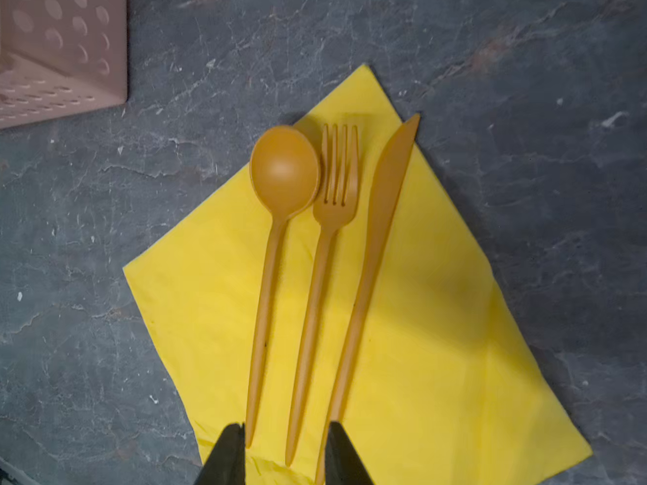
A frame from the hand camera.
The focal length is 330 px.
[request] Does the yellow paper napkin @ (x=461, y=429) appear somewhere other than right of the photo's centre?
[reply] No
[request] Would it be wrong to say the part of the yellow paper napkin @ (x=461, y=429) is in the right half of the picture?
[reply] No
